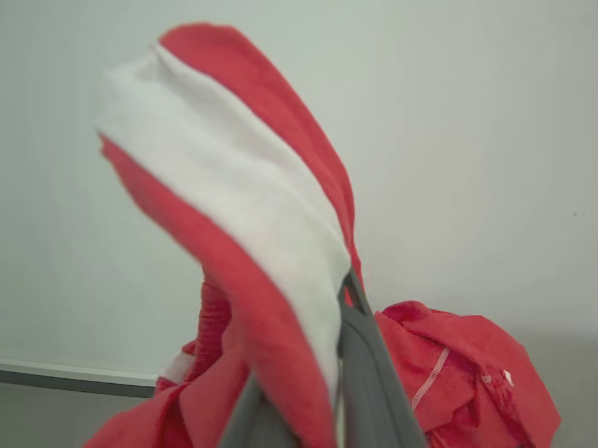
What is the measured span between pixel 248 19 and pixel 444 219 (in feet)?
1.442

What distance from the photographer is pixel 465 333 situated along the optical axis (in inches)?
11.74

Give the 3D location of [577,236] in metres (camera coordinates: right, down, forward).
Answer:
(0.543, 0.022, 0.528)

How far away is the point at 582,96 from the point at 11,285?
107.4cm

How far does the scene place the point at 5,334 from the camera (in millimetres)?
642

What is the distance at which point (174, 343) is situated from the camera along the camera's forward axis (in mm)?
638

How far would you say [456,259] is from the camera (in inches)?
21.87

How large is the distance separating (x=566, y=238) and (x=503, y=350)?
407 millimetres

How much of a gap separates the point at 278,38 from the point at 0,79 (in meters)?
0.420

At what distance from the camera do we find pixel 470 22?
0.427 meters

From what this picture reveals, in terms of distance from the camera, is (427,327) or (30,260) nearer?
(427,327)

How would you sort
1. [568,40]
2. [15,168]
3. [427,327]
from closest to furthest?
[427,327]
[568,40]
[15,168]

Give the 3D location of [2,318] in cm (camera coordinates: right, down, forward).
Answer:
(-60.0, 19.1, 62.9)

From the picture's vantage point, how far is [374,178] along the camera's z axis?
1.679ft

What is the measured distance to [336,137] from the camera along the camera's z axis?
0.492m

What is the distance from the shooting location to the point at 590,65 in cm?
43.3

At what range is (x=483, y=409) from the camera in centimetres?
24.9

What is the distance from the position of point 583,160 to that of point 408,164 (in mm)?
320

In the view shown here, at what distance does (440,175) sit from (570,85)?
246 millimetres

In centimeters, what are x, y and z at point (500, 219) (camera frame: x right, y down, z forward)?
(37.0, -1.1, 52.4)

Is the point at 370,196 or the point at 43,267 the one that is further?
the point at 43,267

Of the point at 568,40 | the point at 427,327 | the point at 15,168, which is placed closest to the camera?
the point at 427,327

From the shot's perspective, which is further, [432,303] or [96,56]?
[432,303]
